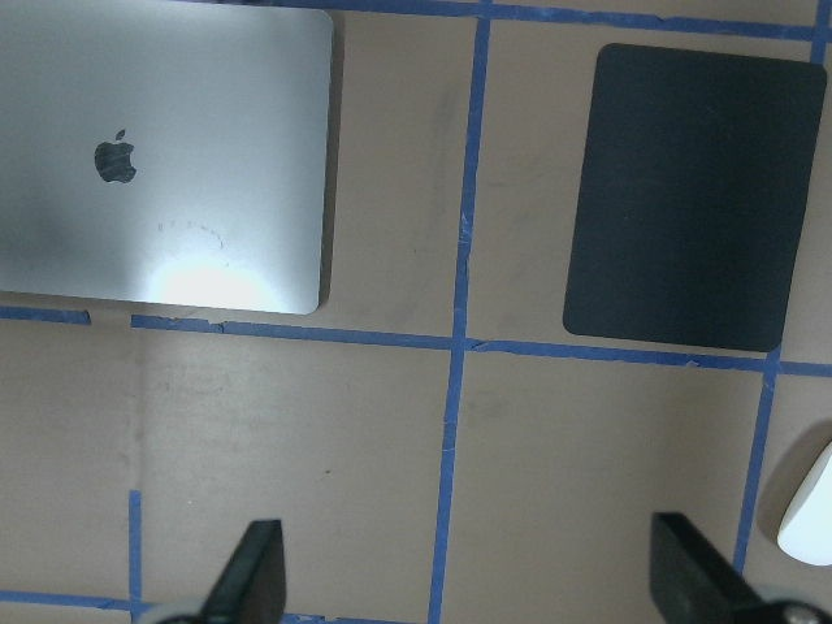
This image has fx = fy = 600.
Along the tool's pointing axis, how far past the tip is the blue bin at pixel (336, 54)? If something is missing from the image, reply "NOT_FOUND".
NOT_FOUND
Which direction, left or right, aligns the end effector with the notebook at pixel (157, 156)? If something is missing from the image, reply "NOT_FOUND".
left
